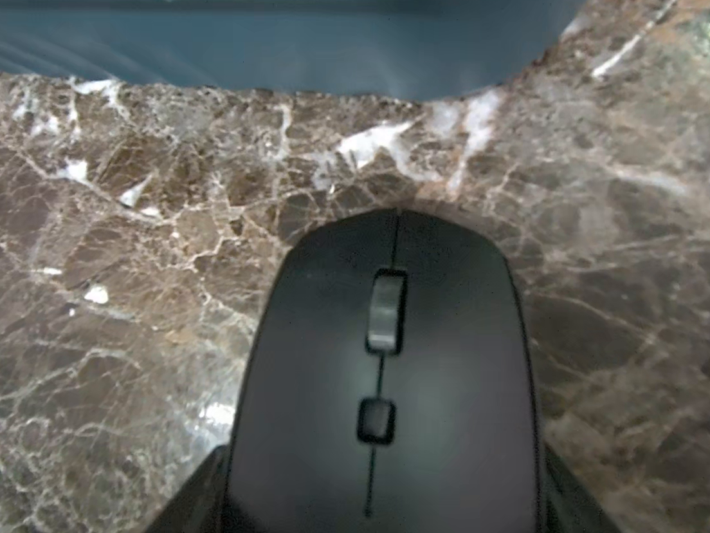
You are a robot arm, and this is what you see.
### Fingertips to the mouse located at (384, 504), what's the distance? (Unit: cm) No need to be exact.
3 centimetres

